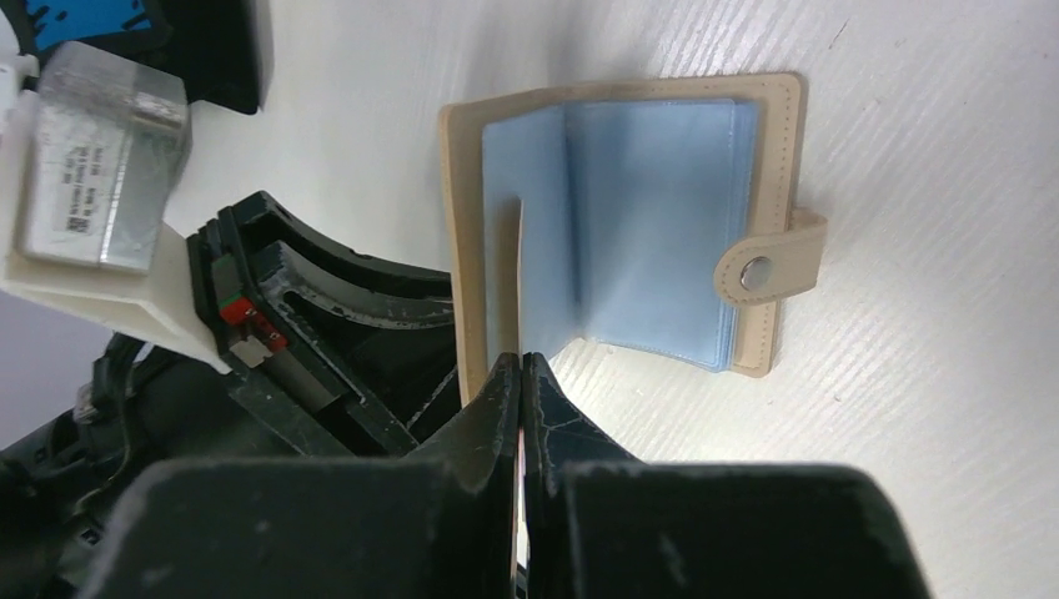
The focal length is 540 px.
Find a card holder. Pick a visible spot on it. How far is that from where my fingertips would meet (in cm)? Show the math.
Where the fingertips would meet: at (521, 362), depth ~ 15.0 cm
Card holder: at (497, 221), depth ~ 16.1 cm
Forward = object depth - fingertip depth = 16.1 - 15.0 = 1.1 cm
Right of the fingertips ~ -0.7 cm
Down from the fingertips ~ -4.1 cm
Straight-line distance = sqrt(forward**2 + right**2 + down**2) = sqrt(1.1**2 + (-0.7)**2 + (-4.1)**2) = 4.3 cm
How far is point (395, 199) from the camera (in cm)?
27.0
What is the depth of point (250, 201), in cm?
17.6
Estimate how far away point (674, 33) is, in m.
0.17
